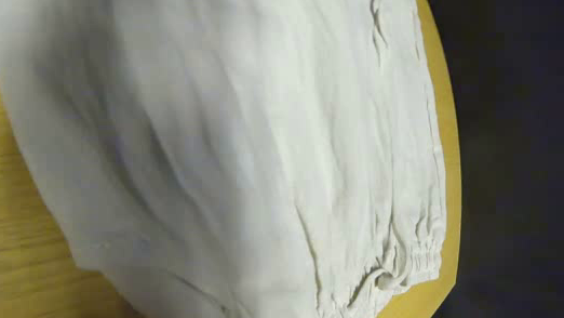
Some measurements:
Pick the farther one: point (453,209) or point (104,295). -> Point (453,209).
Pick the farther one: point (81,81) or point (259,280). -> Point (259,280).
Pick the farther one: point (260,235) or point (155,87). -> Point (260,235).
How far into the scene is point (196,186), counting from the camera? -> 11.9 centimeters.
